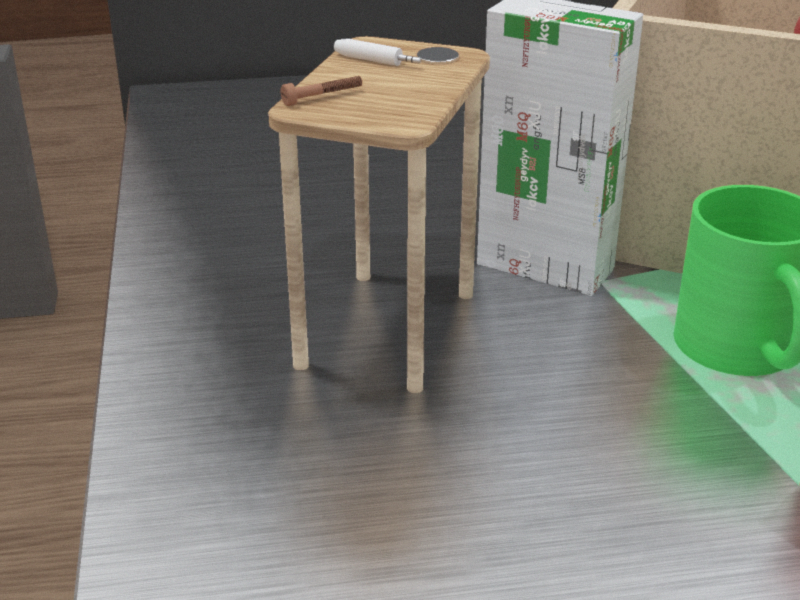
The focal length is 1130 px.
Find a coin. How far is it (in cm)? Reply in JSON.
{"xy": [438, 55], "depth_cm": 65.7}
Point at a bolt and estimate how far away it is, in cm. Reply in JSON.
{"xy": [317, 89], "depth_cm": 60.0}
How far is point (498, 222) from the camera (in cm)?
75.8
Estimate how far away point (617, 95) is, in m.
0.68
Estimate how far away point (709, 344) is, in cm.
66.9
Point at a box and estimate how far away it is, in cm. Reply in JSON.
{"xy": [556, 139], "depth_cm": 70.6}
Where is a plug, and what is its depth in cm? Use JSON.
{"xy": [373, 52], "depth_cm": 64.8}
